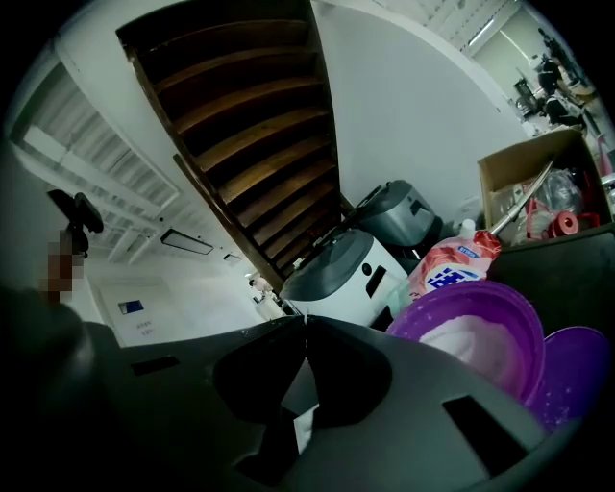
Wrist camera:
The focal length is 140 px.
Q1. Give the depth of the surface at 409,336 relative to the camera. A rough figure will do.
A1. approx. 0.15 m

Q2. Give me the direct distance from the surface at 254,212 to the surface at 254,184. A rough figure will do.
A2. approx. 0.26 m

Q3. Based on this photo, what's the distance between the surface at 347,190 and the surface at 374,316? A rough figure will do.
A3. approx. 1.54 m

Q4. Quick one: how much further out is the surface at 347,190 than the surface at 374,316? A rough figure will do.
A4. approx. 1.18 m

